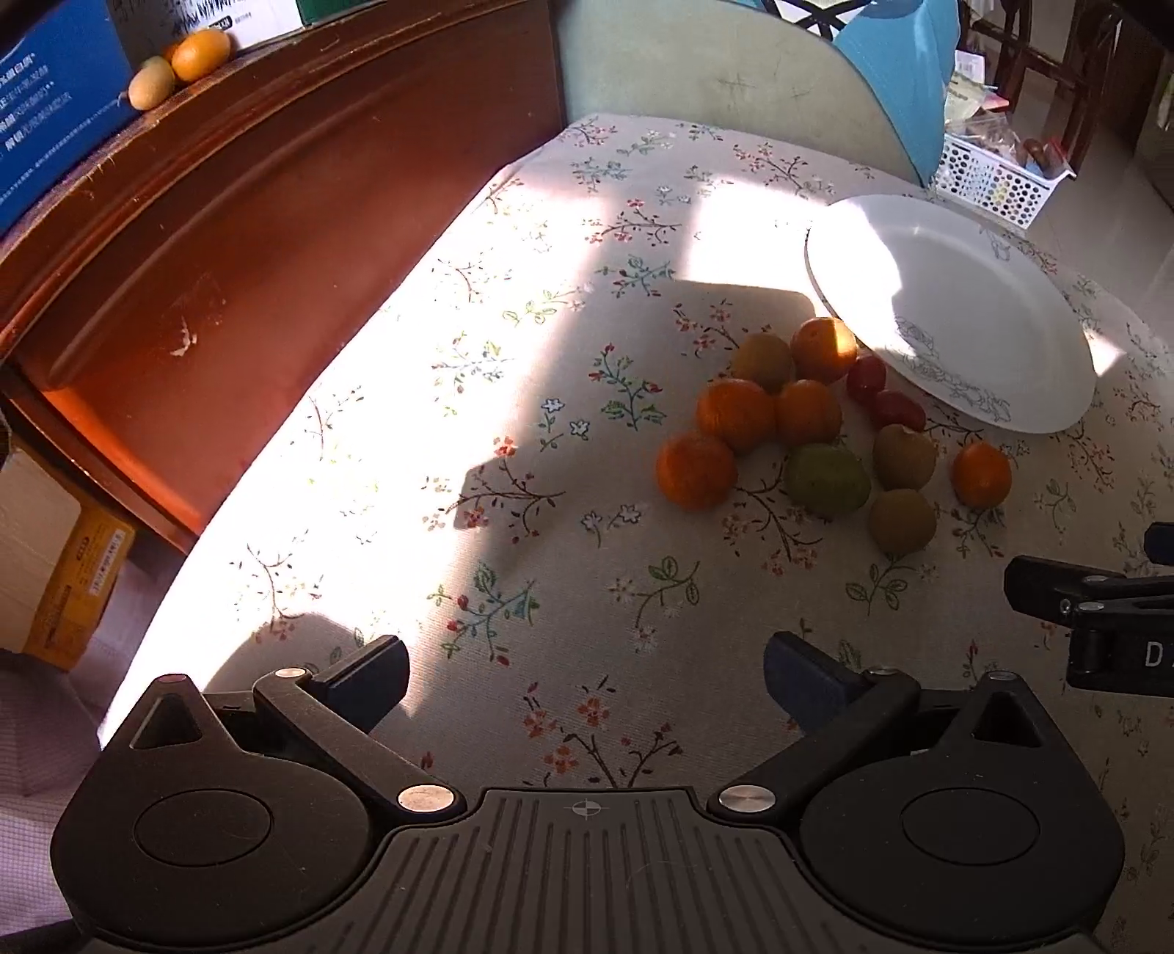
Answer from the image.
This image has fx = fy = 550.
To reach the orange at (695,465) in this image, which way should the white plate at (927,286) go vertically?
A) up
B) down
B

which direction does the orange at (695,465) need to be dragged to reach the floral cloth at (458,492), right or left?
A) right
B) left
B

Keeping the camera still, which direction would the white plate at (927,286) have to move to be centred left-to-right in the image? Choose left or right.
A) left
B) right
A

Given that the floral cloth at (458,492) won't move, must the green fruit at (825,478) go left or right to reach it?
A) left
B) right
A

